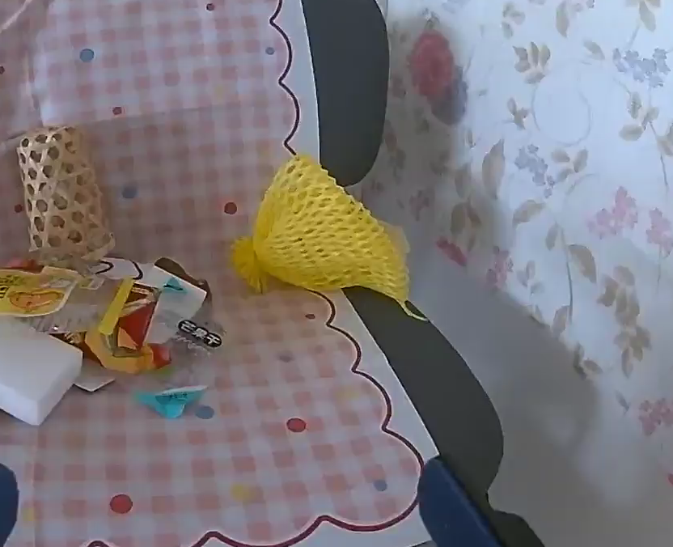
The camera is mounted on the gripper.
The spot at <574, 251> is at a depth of 22.4 in.
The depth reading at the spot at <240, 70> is 19.7 in.
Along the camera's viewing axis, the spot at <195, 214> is 21.4 in out.
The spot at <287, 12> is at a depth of 19.7 in.
